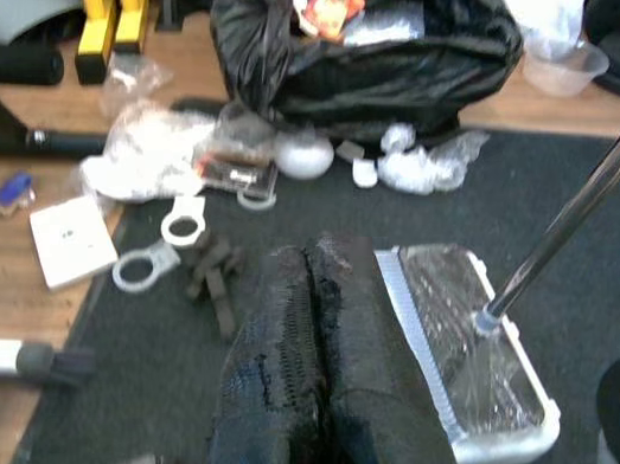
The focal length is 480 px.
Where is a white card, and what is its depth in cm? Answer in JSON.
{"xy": [71, 239], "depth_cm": 67.4}
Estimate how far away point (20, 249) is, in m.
0.681
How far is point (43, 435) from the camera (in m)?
0.510
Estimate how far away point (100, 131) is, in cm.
86.7
